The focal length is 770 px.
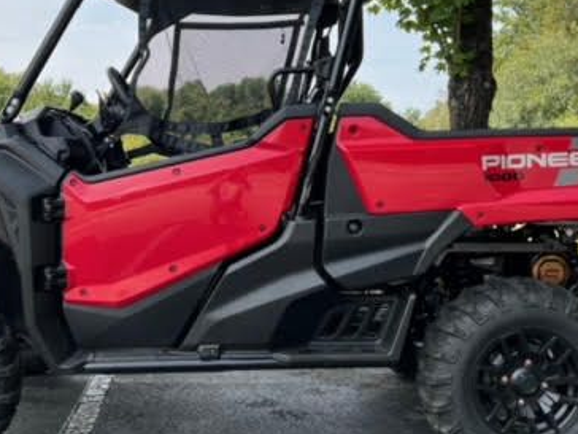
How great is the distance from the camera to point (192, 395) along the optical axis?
4.44m

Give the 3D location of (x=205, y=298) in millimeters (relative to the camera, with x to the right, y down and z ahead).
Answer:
(-359, 347, 3328)

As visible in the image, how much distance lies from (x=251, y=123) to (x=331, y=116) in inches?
16.8

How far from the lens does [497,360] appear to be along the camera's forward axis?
3421 millimetres

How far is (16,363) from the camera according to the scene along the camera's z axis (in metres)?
3.28

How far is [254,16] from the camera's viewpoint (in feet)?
12.0

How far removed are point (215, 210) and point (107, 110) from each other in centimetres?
92

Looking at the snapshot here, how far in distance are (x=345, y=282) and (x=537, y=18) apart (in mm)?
55974

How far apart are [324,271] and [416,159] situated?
0.62 meters

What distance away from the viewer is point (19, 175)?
321 centimetres

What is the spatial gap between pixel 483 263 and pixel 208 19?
1752 millimetres

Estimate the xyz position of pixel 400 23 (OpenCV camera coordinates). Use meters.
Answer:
(1.04, -1.80, 7.16)

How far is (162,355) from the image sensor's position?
3.39 meters

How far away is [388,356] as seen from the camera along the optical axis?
3448 mm

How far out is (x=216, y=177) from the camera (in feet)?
10.6

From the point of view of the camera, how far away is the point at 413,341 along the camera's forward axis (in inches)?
153

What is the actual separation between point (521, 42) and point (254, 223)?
2079 inches

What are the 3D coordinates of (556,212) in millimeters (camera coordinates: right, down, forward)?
(1139, -22, 3347)
